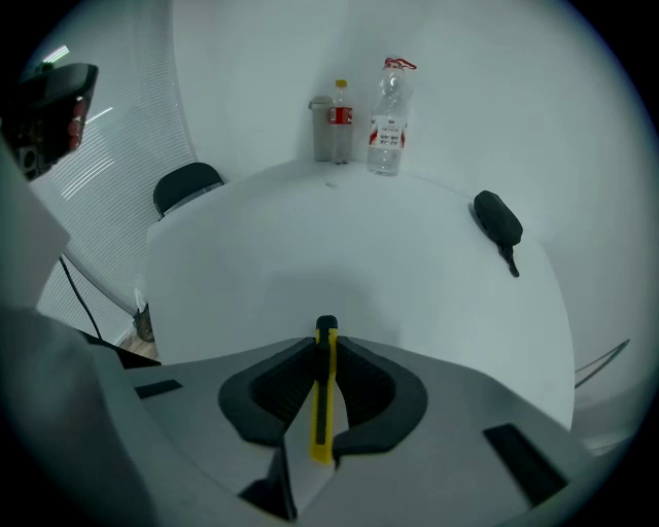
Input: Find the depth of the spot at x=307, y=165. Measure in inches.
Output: Maybe 18.0 in.
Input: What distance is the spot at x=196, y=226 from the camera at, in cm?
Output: Depth: 24.8 cm.
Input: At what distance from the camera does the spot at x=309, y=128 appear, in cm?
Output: Around 44.5 cm.
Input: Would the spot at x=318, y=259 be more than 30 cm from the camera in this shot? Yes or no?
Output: no
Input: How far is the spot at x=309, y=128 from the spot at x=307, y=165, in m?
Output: About 0.154 m, straight-line.
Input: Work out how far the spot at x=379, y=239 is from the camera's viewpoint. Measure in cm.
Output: It's roughly 21.1 cm from the lens.
